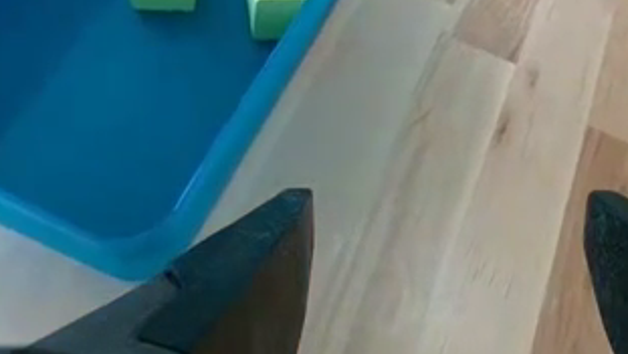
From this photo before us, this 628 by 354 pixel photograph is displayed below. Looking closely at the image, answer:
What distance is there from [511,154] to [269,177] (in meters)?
0.116

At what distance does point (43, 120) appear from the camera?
29.5cm

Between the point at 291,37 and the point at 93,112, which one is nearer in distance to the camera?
the point at 291,37

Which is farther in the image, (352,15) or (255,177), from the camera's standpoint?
(352,15)

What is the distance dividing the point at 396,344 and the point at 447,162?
0.087 metres

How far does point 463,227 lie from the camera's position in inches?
11.47

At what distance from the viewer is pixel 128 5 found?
0.326 meters

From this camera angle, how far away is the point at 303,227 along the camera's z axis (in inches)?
3.87

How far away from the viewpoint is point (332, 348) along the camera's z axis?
26.6cm

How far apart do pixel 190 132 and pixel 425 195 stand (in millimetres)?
108

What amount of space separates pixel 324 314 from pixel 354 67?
122 millimetres

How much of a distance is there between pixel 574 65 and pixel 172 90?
0.208 m

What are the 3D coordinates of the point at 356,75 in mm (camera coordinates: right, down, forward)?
(22, -50, 322)

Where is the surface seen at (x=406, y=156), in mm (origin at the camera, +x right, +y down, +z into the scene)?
(44, -10, 304)

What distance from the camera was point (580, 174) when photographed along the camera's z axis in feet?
1.011

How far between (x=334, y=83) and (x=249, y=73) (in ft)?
0.134

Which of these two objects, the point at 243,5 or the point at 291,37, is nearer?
the point at 291,37

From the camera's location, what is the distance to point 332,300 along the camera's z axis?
0.897 ft

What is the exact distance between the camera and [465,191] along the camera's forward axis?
11.78 inches

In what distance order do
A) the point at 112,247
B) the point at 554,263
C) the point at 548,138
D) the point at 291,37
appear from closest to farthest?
the point at 112,247
the point at 291,37
the point at 554,263
the point at 548,138

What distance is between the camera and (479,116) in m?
0.318

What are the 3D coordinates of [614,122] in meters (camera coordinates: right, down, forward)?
(0.157, -0.028, 0.323)

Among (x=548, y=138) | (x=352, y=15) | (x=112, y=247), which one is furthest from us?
(x=352, y=15)
